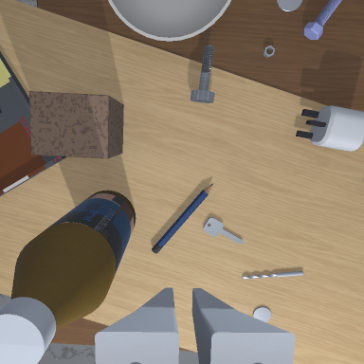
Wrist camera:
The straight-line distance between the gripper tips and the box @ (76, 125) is 16.1 centimetres.
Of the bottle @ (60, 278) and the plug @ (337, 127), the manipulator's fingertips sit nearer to the bottle.
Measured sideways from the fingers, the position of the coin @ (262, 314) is 11.0 centimetres right.
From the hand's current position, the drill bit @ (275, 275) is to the right.
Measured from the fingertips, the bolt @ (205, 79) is 21.3 centimetres away.
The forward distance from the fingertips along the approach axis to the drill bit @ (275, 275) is 17.7 centimetres.
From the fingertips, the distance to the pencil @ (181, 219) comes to 17.3 centimetres.
